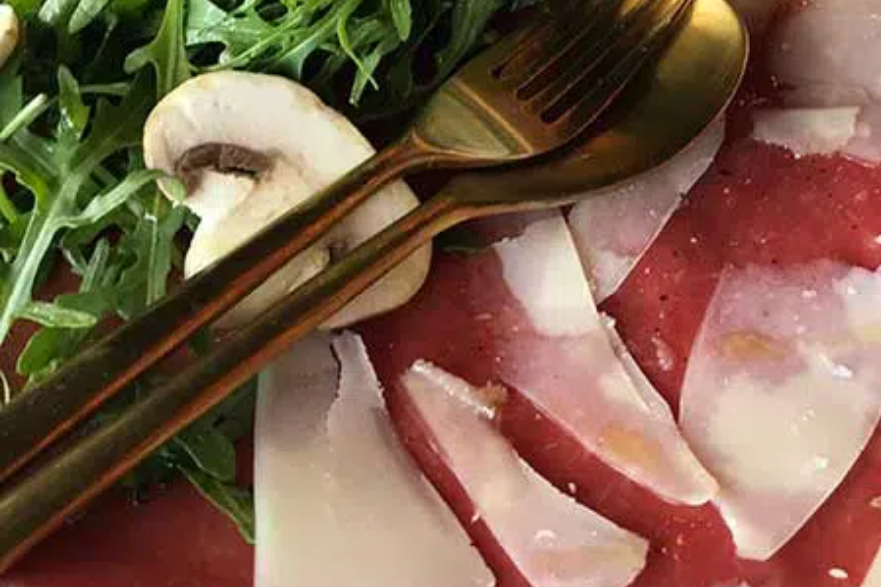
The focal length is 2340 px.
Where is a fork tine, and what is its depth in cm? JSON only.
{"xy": [601, 48], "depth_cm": 44.9}
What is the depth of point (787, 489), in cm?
39.1
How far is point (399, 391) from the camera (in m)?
0.407
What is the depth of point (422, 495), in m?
0.391
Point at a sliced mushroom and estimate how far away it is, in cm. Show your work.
Position in the image: (269, 177)
Edges: (169, 95), (413, 295)
Size in the image = √((413 - 169)² + (295 - 95)²) = 315 px
Real size ≈ 5.7 cm
Depth = focal length · real size / size in the image = 2340 · 5.7 / 315 = 42.3 cm
